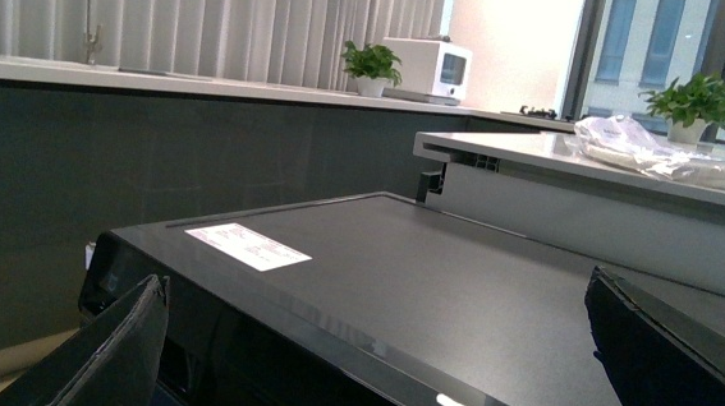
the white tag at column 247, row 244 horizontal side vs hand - left
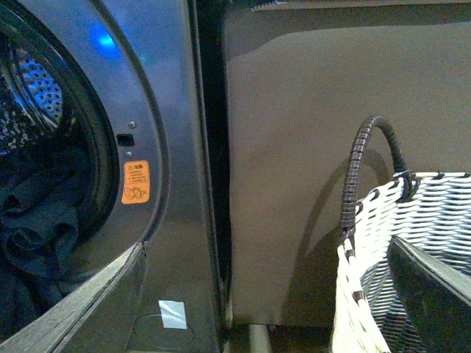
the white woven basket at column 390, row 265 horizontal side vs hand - right
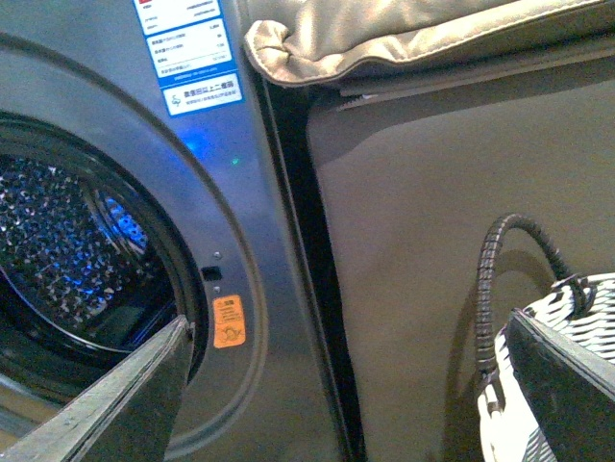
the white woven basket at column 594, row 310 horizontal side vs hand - right
